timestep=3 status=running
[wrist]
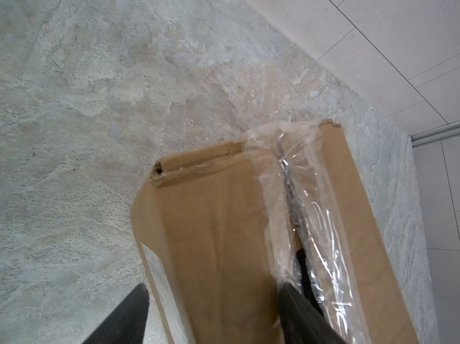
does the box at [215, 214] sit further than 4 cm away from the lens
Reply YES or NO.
YES
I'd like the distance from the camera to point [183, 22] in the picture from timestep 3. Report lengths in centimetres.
around 29.0 cm
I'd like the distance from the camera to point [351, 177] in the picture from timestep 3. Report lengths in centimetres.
around 12.3 cm
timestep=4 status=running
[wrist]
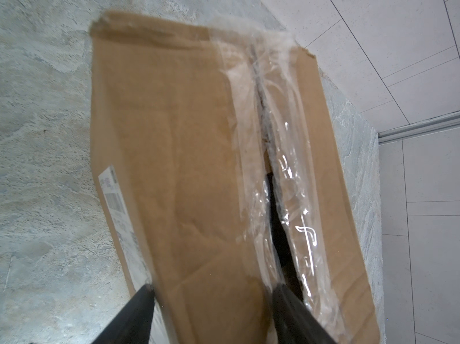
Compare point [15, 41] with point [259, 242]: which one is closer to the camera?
point [259, 242]
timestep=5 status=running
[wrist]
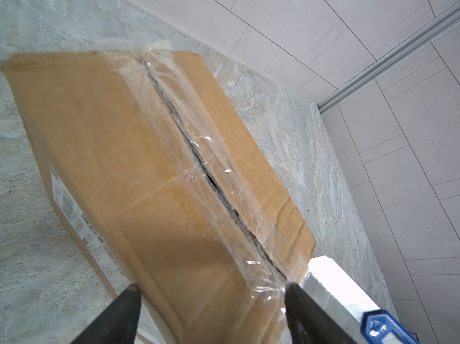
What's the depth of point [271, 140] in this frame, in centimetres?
around 49.5 cm
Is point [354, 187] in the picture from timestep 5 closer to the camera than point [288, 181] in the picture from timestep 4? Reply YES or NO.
NO
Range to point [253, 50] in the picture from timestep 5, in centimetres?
around 55.9 cm
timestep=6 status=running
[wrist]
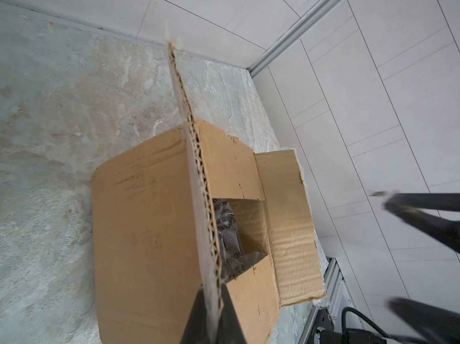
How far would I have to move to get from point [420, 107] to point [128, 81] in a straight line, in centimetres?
around 70.9 cm
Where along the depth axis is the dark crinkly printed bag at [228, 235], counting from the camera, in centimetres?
around 21.4 cm
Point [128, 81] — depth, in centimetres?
around 34.0 cm
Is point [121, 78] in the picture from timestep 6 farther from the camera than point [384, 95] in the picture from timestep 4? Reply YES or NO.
NO
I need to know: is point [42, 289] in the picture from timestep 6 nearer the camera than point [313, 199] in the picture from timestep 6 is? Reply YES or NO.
YES
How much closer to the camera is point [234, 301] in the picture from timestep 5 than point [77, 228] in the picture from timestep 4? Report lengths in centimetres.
5.8 cm
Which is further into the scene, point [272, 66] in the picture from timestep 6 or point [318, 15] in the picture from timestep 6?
point [272, 66] in the picture from timestep 6
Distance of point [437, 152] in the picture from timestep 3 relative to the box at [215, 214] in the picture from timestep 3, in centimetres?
around 85.1 cm
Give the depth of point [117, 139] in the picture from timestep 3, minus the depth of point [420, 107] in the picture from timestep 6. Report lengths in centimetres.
-35.5 cm
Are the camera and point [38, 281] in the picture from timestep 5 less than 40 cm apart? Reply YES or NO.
YES
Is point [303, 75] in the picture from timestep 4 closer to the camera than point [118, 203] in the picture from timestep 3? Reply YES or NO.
YES
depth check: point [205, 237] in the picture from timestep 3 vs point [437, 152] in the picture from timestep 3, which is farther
point [437, 152] in the picture from timestep 3
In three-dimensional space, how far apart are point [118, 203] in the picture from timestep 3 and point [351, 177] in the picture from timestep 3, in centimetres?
around 20.2 cm
